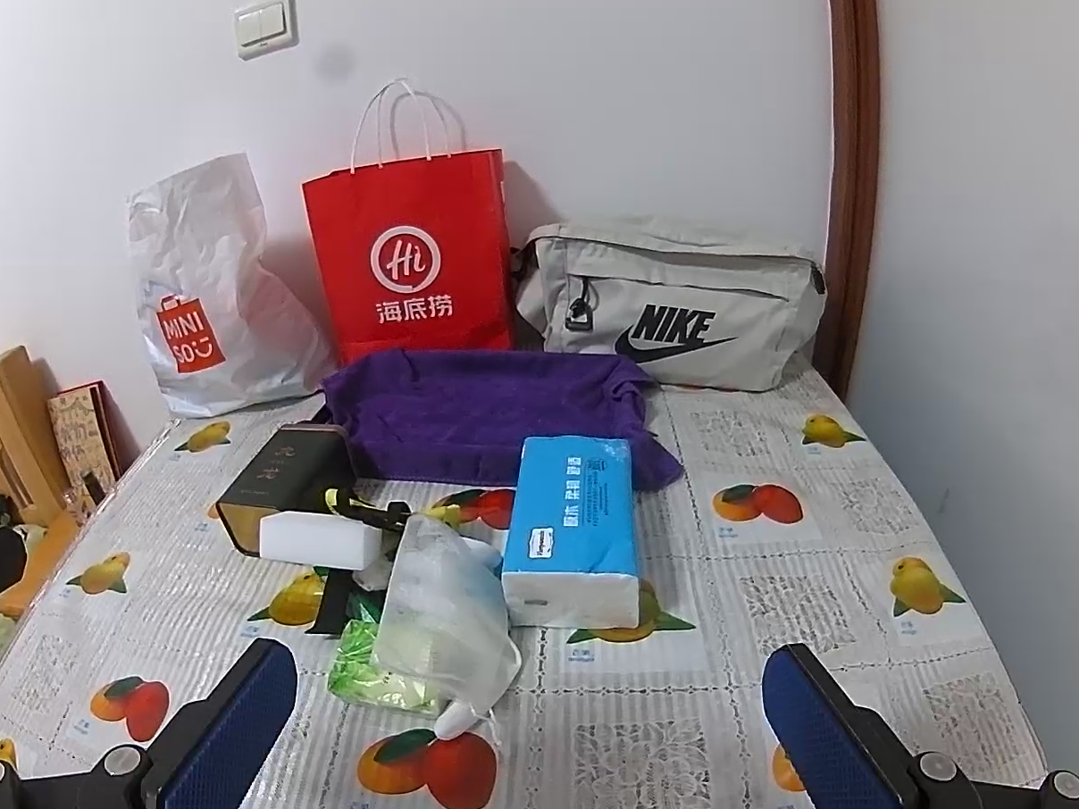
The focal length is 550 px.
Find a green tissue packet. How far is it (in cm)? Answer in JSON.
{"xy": [352, 679], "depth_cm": 31.6}
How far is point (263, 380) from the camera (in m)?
0.630
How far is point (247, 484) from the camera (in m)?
0.426
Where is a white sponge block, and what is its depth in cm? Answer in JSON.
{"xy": [303, 538], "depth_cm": 36.0}
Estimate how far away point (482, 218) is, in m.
0.582
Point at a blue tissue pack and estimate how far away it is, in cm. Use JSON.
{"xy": [571, 554], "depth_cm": 35.1}
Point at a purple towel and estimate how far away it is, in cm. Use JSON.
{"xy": [452, 417], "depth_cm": 59.9}
